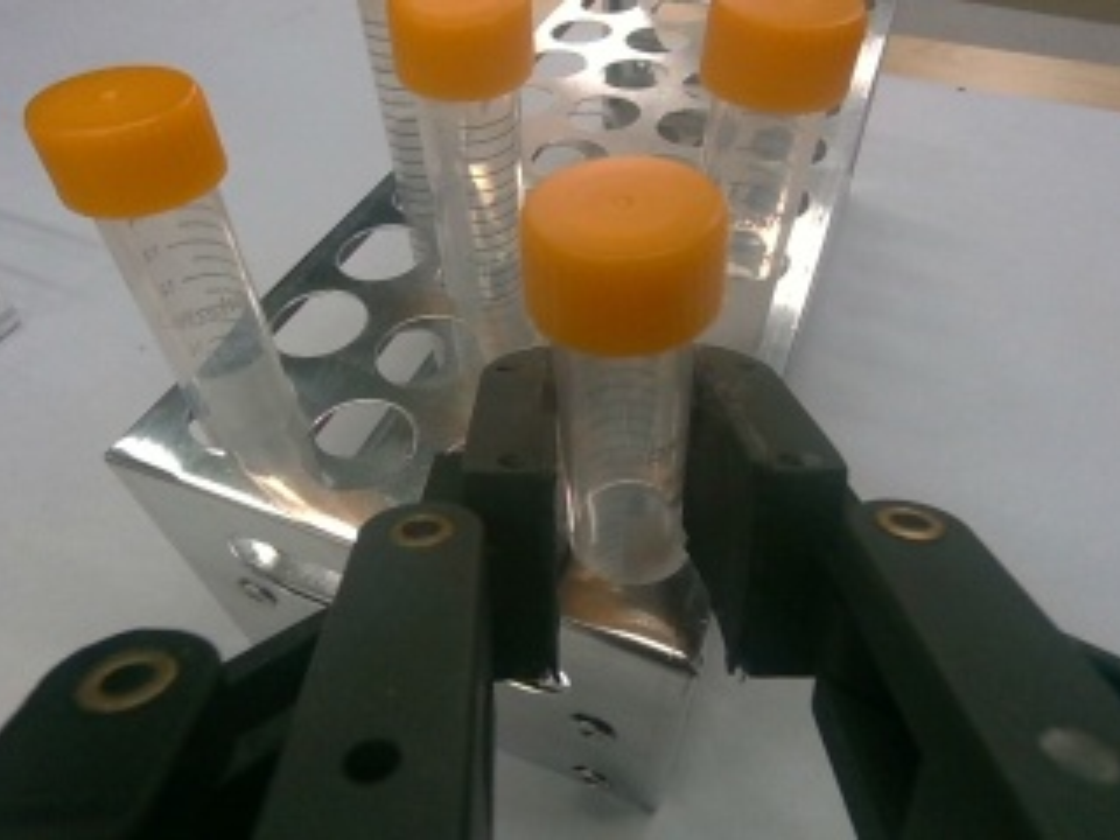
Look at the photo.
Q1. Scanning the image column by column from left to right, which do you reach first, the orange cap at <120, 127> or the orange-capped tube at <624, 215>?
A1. the orange cap

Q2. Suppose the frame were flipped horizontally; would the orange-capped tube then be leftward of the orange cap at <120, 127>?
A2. yes

